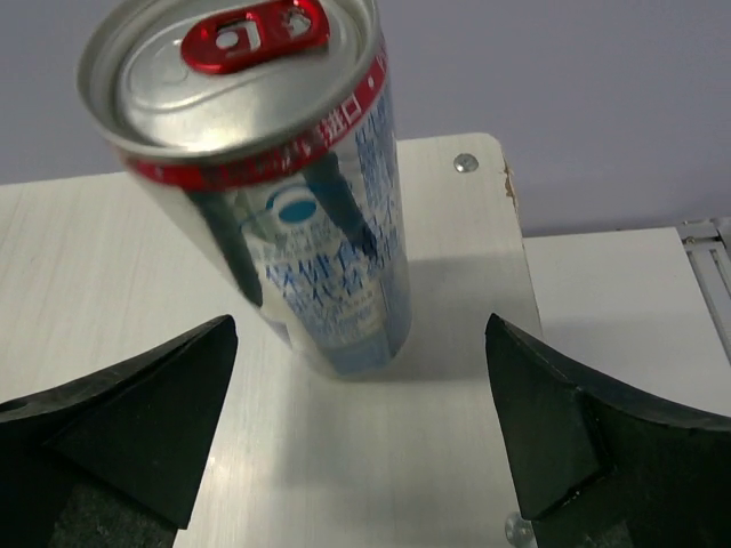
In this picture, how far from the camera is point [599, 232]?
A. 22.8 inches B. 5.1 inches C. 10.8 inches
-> A.
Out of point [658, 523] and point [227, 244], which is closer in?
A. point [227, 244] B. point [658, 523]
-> B.
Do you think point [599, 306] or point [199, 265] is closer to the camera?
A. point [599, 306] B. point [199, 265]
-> B.
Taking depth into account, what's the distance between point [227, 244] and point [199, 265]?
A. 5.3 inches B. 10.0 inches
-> A.
